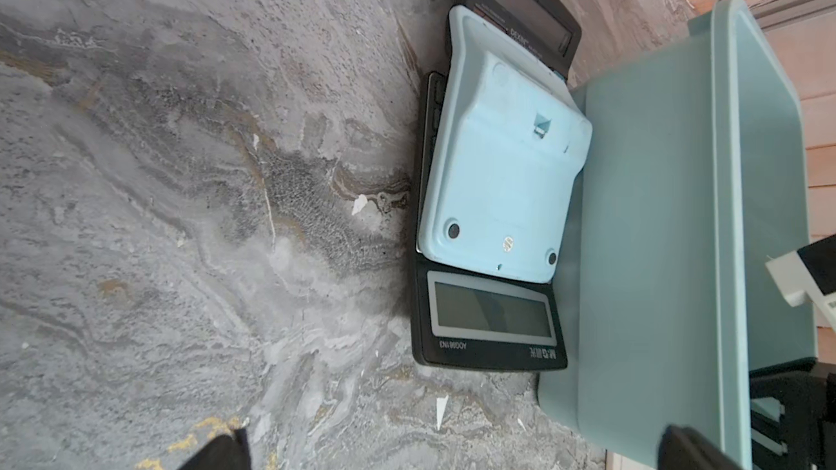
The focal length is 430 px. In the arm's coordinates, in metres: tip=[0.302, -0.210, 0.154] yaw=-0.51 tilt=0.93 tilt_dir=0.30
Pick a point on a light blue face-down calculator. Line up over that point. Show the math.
Light blue face-down calculator: pixel (501, 167)
Spot straight below the gripper: (244, 356)
Gap right in the image ~ 0.117 m
Gap up in the image ~ 0.090 m
Image right, in the arm's axes = (cos(yaw), sin(yaw)) = (cos(-0.51), sin(-0.51)) = (0.873, -0.488)
Image up, in the arm's axes = (-sin(yaw), cos(yaw)) = (0.488, 0.873)
Move = gap right * image right + gap up * image up = 0.117 * (0.873, -0.488) + 0.090 * (0.488, 0.873) = (0.146, 0.021) m
Goal = tip + move = (0.302, -0.210) + (0.146, 0.021) = (0.448, -0.189) m
Distance to move = sqrt(0.146**2 + 0.021**2) = 0.148 m
Lined up before moving (within 0.02 m)? 0.148 >= 0.02, so no
